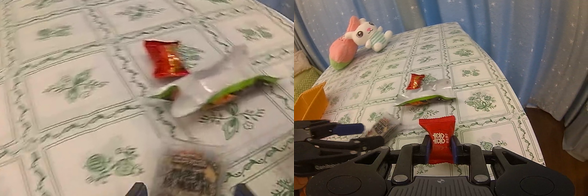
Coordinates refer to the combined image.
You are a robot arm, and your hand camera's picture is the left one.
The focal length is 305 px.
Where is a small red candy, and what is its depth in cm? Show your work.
Position in the image: (166, 58)
Edges: (151, 62), (181, 52)
Size in the image = √((181 − 151)² + (62 − 52)²) = 32 px
Actual size ≈ 2.8 cm
Distance from the camera = focal length × actual size / size in the image = 305 × 2.8 / 32 = 26.7 cm
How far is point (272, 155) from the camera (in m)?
0.21
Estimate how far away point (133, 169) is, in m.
0.20
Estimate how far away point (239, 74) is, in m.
0.24
